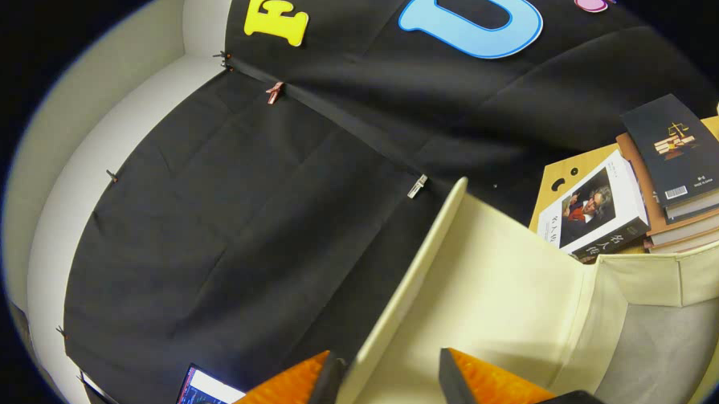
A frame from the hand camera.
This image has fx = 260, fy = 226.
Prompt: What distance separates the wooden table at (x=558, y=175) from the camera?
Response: approximately 60.3 cm

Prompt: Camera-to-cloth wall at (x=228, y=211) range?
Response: approximately 82.7 cm

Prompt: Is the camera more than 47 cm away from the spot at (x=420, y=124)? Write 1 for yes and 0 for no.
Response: 1

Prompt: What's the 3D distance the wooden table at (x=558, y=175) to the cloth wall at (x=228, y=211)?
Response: approximately 104.5 cm

